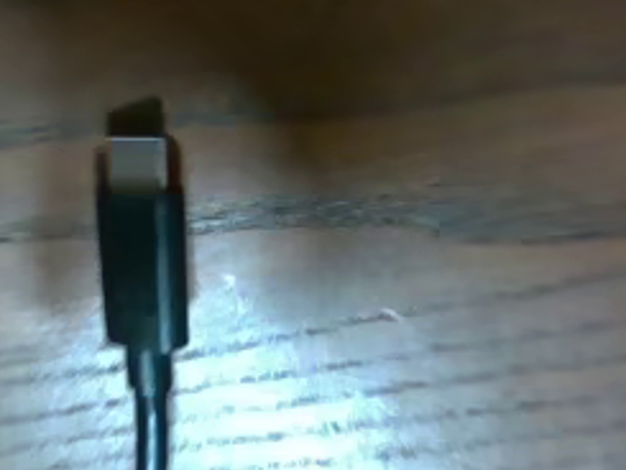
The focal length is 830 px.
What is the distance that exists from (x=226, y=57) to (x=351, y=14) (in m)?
0.016

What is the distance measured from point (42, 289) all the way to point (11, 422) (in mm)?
24

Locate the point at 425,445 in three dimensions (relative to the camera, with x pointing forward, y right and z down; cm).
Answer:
(13.0, 1.6, 3.2)

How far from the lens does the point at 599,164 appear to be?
116 millimetres

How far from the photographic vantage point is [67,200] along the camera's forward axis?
111mm

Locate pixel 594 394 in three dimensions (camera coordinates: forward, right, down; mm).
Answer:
(129, 38, 23)

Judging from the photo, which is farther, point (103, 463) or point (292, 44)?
point (103, 463)

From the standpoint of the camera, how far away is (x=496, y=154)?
115mm

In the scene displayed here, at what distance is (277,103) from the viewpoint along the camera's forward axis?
109 millimetres

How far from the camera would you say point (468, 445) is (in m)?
0.130

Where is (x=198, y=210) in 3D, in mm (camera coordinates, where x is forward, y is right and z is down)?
(113, -16, -3)

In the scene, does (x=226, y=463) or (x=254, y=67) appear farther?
(x=226, y=463)

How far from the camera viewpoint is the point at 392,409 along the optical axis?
0.418 feet

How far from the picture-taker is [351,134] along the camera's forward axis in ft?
0.366

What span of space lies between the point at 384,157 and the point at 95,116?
38mm

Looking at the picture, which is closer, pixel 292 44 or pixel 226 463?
pixel 292 44

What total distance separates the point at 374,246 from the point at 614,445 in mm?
48

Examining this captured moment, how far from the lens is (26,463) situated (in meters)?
0.126

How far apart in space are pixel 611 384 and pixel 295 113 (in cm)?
6.0

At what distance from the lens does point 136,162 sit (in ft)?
0.354
